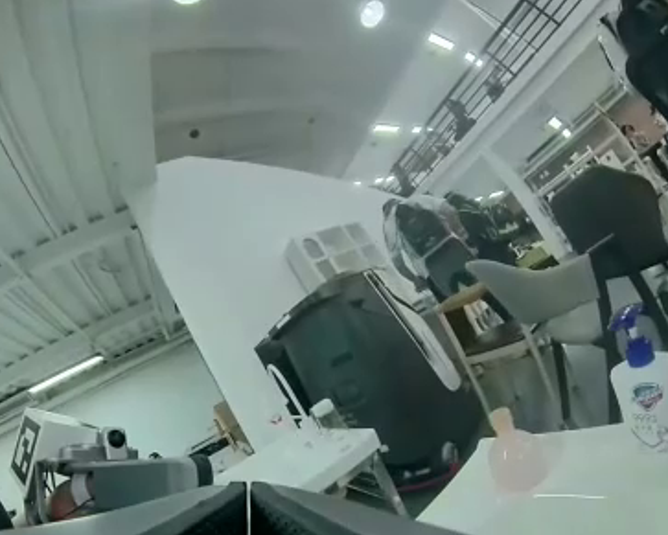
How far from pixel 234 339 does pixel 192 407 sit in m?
2.55

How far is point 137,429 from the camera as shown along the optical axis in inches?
101.92

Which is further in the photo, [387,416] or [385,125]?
[385,125]

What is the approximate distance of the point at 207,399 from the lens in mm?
3231

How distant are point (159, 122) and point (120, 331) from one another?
3652 mm

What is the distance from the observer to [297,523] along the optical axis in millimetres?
58

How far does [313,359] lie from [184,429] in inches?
114.92

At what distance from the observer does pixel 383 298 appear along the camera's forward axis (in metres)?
1.42

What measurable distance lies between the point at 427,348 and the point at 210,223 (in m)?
2.25

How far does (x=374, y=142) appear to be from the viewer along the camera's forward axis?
7.47 meters

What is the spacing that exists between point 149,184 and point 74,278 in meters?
1.34

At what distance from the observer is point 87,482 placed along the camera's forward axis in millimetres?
96

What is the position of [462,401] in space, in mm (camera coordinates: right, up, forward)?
(700, -641, 1342)

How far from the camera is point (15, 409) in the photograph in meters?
1.82

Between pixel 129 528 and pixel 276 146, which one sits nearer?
pixel 129 528

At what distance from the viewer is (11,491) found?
47.14 inches

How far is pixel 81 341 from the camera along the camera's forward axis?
243.6cm

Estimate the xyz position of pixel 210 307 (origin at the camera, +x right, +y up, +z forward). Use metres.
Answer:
(-0.716, -0.218, 1.519)

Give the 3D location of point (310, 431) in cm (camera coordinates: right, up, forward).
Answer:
(-6.0, -57.5, 88.2)

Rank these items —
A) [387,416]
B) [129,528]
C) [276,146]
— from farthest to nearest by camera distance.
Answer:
[276,146]
[387,416]
[129,528]

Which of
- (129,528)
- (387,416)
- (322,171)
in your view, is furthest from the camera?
(322,171)

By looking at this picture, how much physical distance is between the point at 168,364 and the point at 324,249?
269.0 cm

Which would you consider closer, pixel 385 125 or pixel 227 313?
pixel 227 313
